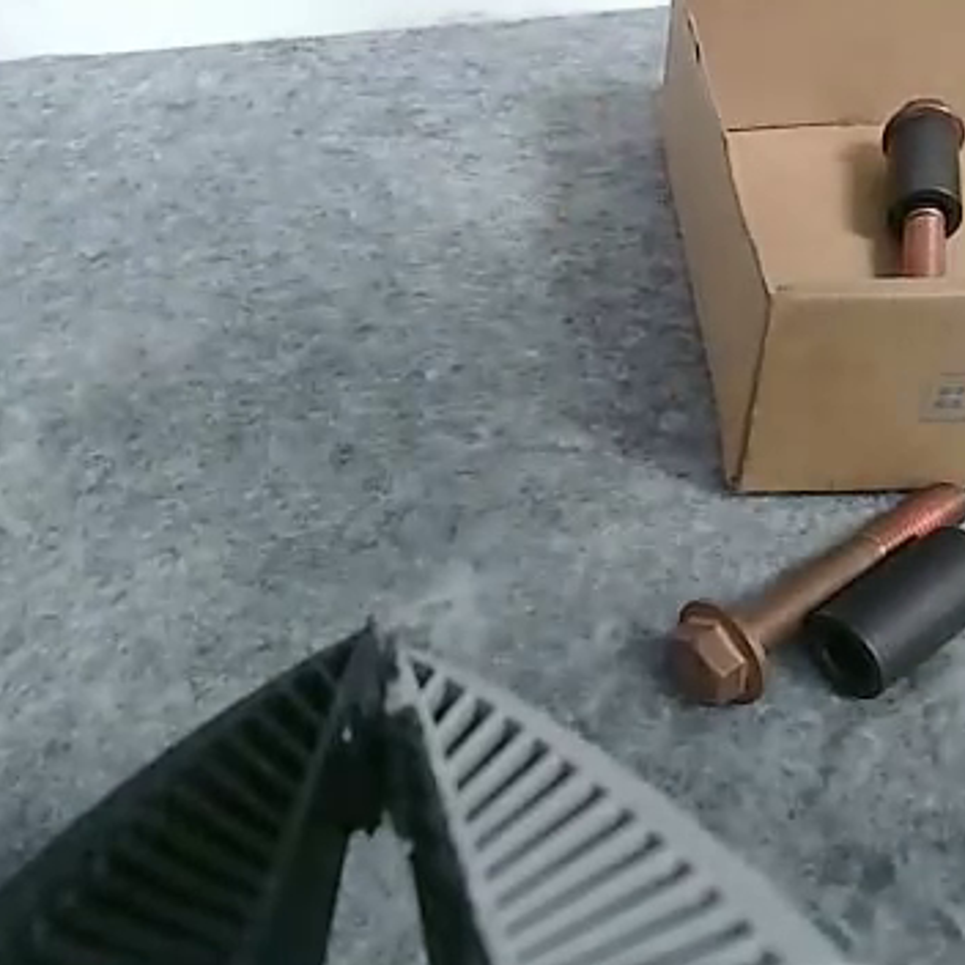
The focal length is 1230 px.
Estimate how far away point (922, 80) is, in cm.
34.7
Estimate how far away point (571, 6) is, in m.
0.42
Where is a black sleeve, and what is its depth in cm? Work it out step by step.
Location: (903, 612)
Edge pixels: (874, 569), (935, 650)
Apparent size = sqrt((935 - 874)^2 + (650 - 569)^2) = 101 px
Physical size ≈ 1.7 cm
Depth = focal length * physical size / apparent size = 1230 * 1.7 / 101 = 20.7 cm
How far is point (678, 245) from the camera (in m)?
0.32
